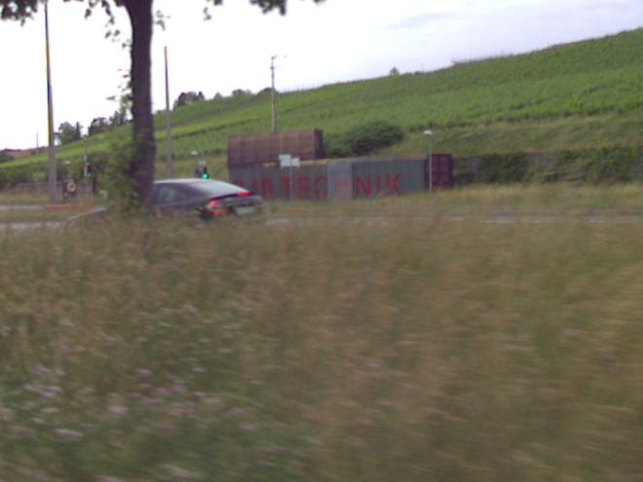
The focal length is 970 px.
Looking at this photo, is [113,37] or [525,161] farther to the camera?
[525,161]

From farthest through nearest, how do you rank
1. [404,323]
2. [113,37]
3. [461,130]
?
[461,130]
[113,37]
[404,323]

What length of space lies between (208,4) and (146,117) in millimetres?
1426

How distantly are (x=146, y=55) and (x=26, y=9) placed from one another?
1376mm

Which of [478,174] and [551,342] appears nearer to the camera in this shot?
[551,342]

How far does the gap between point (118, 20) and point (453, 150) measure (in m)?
59.5

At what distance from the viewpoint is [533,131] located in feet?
223

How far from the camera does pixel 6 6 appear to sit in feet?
31.3

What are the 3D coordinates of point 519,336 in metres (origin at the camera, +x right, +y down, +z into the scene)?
(0.94, 0.45, 5.06)

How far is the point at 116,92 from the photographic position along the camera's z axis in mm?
9720

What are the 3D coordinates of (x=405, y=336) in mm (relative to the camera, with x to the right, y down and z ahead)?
(436, 500, 5500)

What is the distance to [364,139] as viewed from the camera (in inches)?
2946

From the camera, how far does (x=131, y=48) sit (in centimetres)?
997

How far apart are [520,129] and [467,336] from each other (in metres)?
65.7

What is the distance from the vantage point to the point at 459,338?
494 centimetres

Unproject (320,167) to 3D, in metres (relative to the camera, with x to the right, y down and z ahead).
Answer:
(-0.24, -5.05, 69.87)

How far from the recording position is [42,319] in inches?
234

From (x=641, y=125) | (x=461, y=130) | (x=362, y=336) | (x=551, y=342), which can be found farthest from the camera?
(x=461, y=130)

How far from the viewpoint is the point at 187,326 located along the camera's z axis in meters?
5.91

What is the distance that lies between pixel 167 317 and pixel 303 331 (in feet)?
2.74

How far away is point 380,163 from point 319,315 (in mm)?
60901

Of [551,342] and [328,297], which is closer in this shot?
[551,342]

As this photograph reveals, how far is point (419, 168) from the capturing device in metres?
64.4
